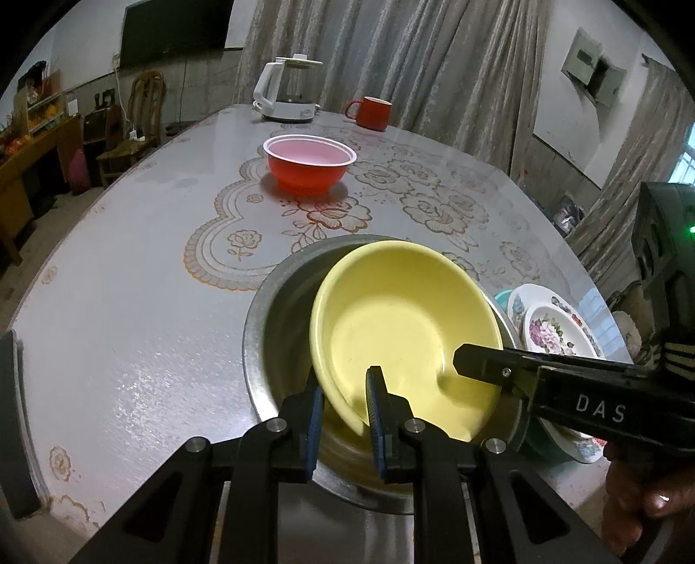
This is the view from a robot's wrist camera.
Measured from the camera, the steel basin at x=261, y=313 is 13 cm away.
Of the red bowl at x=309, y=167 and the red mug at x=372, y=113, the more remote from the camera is the red mug.
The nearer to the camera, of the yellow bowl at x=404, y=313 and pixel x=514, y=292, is the yellow bowl at x=404, y=313.
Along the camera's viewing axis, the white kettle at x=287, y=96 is 49 cm out.
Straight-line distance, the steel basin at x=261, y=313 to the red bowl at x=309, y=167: 19 cm.
